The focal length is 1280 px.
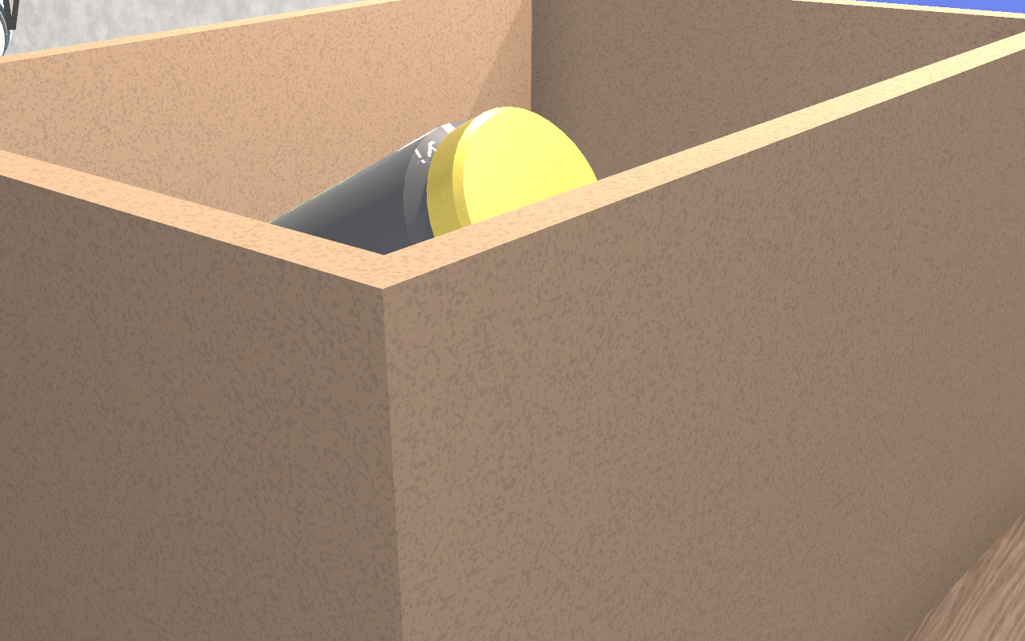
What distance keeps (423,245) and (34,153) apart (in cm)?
28.5

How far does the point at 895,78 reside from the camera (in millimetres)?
410

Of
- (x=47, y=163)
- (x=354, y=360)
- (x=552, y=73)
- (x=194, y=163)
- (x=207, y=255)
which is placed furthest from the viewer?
(x=552, y=73)

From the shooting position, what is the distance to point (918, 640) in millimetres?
498

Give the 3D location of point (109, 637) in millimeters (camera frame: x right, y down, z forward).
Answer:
(-110, 87, 352)

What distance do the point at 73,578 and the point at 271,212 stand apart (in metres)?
0.255

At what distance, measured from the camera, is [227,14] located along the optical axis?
4.168 metres

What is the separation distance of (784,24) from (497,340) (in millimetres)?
380

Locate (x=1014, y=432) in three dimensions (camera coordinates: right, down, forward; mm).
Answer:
(215, 48, 550)

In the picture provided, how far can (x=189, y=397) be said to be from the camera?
0.288 meters

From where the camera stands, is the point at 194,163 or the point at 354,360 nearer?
the point at 354,360

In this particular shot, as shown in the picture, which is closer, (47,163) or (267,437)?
(267,437)

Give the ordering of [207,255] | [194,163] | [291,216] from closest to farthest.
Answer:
[207,255]
[291,216]
[194,163]

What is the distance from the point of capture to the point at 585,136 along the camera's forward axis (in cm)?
68.7

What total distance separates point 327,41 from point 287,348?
35.2 centimetres

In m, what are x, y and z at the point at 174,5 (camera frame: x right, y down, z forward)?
(-1.131, -1.056, 4.303)

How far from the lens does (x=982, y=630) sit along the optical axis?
0.503m

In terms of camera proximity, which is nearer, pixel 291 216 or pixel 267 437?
pixel 267 437

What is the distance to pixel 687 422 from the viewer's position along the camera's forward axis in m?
0.331

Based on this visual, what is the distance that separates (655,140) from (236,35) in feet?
0.733

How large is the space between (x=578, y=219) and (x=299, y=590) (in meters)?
0.102

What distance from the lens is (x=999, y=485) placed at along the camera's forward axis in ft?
1.804

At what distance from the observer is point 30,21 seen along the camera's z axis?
4.809m
